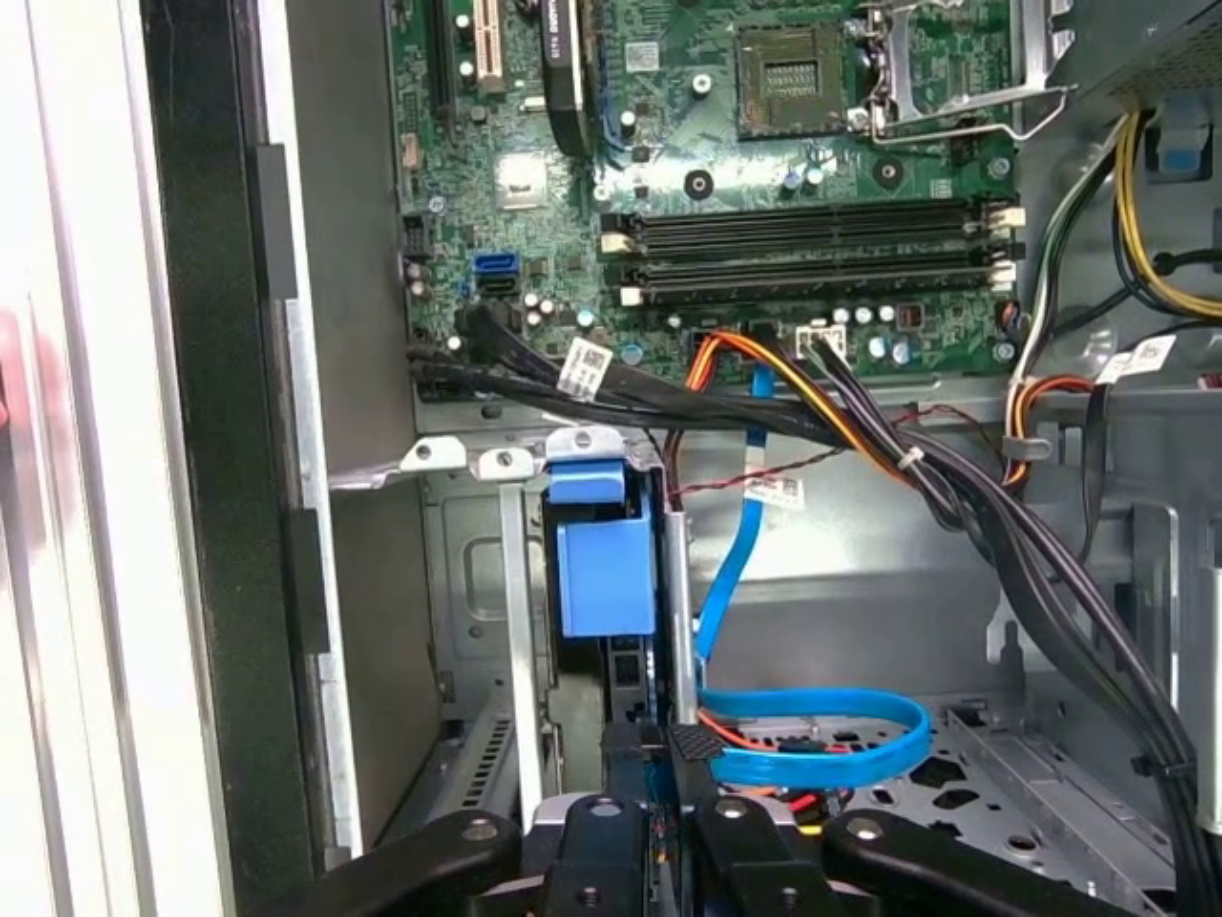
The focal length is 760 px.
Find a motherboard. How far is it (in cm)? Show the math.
Pixel: (638, 176)
Edges: (400, 189), (1014, 189)
Size in pixels = 1014 - 400 = 614 px
Actual size ≈ 24.5 cm
Depth = focal length * actual size / size in pixels = 760 * 24.5 / 614 = 30.3 cm
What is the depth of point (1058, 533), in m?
0.26
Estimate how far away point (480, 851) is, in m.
0.10
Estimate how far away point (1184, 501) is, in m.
0.22
